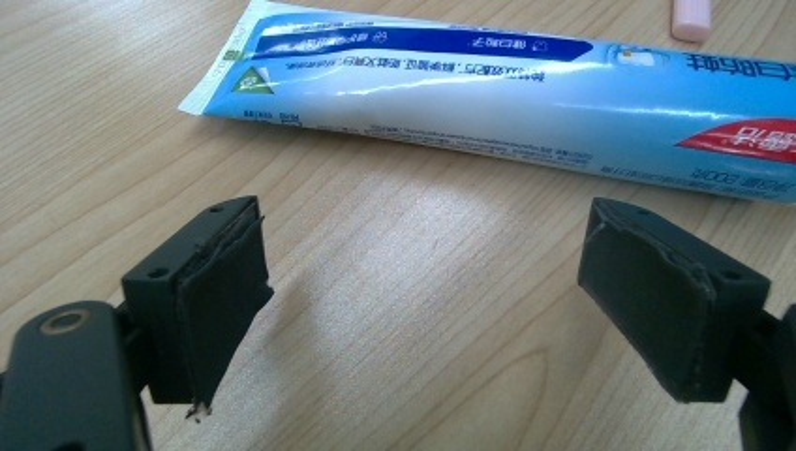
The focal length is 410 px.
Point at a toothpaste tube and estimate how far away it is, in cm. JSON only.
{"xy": [665, 117], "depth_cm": 10.7}
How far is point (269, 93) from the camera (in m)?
0.128
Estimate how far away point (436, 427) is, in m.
0.105
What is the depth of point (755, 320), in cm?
6.5
